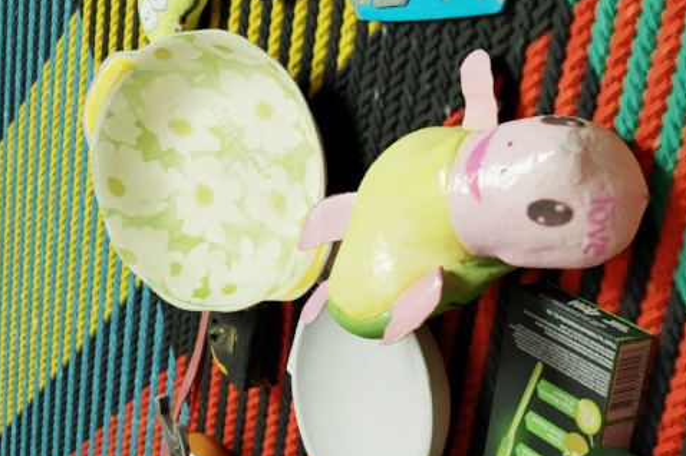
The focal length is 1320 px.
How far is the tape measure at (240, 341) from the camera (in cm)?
97.2
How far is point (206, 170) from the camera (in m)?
0.871
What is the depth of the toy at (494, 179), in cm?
70.7
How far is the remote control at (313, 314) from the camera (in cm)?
89.8
